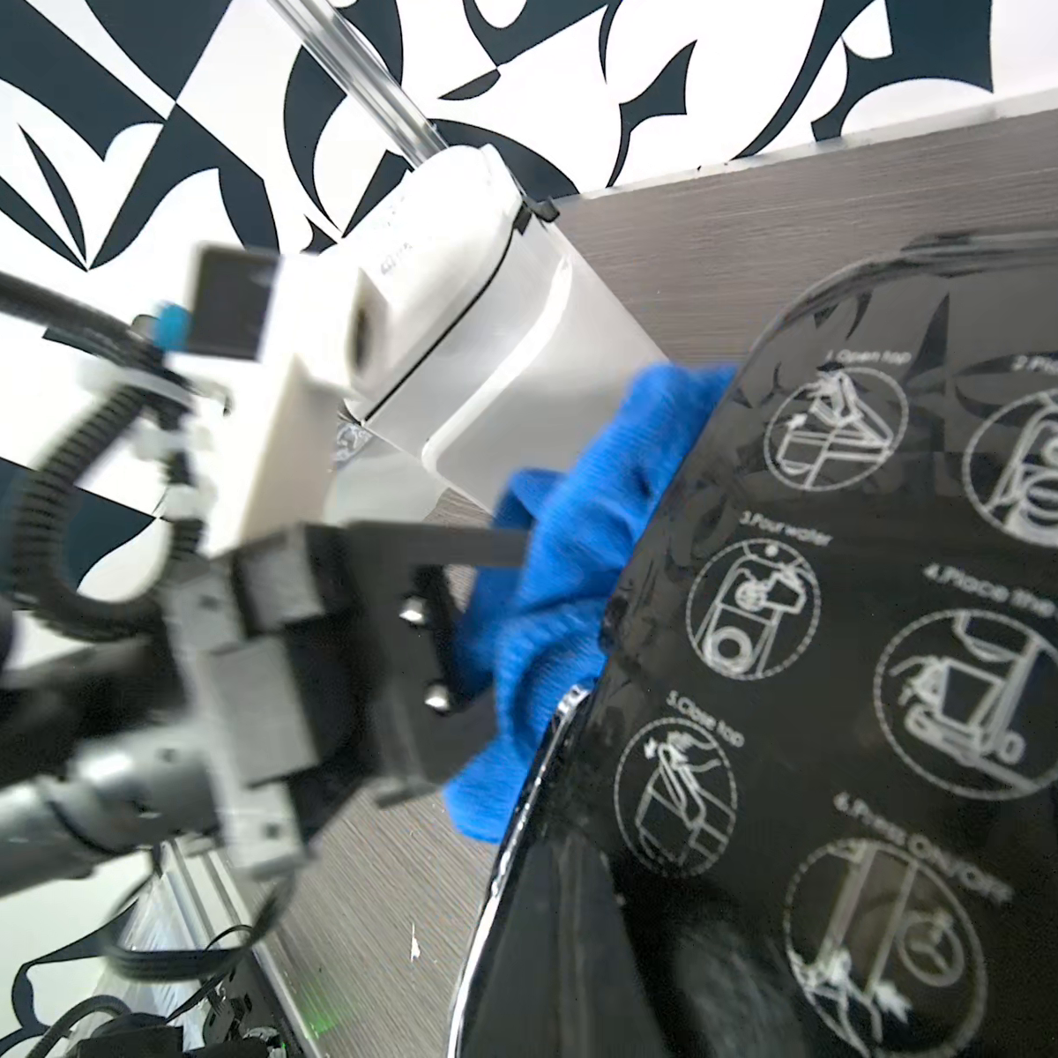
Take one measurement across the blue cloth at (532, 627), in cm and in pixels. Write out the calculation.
True span ≈ 12.1 cm
Edge pixels: (450, 814), (646, 371)
Apparent span = √((646 − 450)² + (814 − 371)²) = 484 px
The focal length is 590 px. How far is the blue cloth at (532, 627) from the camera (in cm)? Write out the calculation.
Distance from the camera = focal length × true span / apparent span = 590 × 12.1 / 484 = 14.8 cm
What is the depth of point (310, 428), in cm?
16.1
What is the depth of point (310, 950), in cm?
47.3
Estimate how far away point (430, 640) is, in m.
0.144
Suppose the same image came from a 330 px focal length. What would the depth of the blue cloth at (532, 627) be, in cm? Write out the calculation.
Distance from the camera = focal length × true span / apparent span = 330 × 12.1 / 484 = 8.2 cm
